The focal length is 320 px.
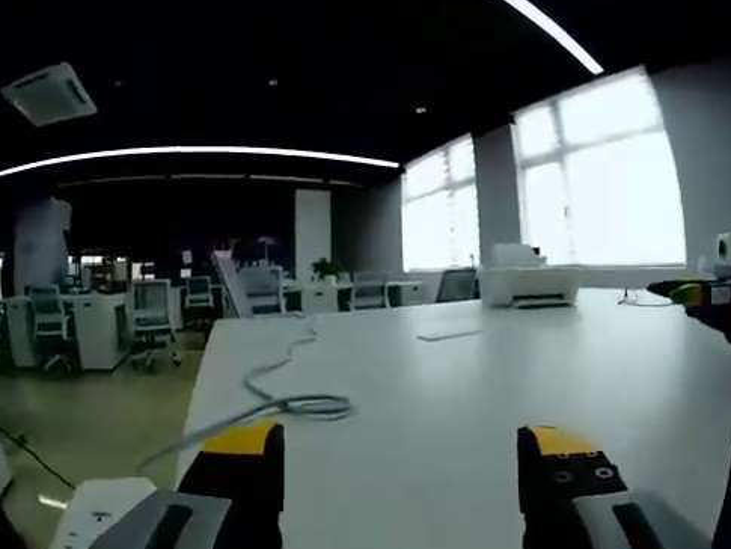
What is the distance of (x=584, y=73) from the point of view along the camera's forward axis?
6.446ft

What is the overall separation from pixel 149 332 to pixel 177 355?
20.33 inches

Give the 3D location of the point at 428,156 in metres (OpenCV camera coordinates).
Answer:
(0.904, -1.745, 4.369)

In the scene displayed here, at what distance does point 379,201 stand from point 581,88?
3995mm

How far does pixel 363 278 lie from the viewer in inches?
138.03

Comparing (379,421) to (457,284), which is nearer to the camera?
(379,421)

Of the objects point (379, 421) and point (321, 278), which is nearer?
point (379, 421)

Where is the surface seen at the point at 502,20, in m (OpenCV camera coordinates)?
(1.015, -2.031, 1.726)

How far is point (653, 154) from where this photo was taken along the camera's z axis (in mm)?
1646

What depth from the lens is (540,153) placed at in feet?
9.011

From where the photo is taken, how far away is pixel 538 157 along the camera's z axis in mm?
2770

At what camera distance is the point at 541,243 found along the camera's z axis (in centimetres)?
282.6

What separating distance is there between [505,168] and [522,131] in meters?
0.472

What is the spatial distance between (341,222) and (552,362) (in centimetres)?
604.9

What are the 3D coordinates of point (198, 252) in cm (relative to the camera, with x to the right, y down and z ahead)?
(-289.2, -38.4, 491.7)

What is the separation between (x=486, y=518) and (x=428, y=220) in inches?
177.89

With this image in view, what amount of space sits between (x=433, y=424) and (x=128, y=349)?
394.7 cm

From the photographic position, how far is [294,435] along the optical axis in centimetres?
25.6

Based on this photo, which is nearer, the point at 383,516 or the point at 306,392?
the point at 383,516

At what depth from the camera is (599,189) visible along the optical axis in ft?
7.199

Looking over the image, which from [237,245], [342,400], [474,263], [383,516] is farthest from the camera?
[237,245]

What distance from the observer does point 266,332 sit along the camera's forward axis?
2.561ft

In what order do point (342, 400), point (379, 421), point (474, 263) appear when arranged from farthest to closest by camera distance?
point (474, 263), point (342, 400), point (379, 421)
